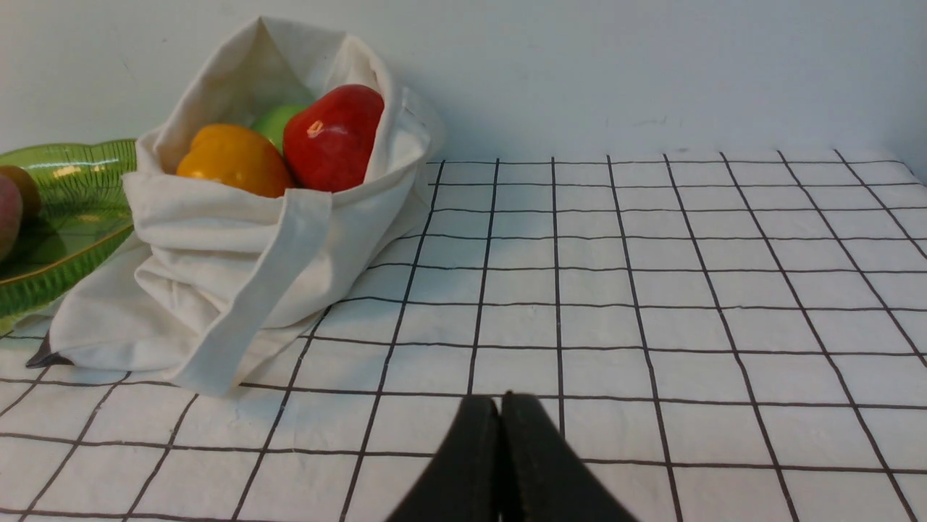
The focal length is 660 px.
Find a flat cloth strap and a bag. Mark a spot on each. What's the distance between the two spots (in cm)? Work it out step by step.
Flat cloth strap: pixel (253, 297), depth ≈ 31.8 cm
Bag: pixel (218, 240), depth ≈ 37.5 cm
Gap across the image ≈ 5.0 cm
Depth gap = 37.5 - 31.8 = 5.7 cm
Total distance = sqrt(gap across the image^2 + depth gap^2) = sqrt(5.0^2 + 5.7^2) = 7.6 cm
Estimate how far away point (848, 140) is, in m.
0.567
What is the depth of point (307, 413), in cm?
34.4
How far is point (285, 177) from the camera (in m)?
0.432
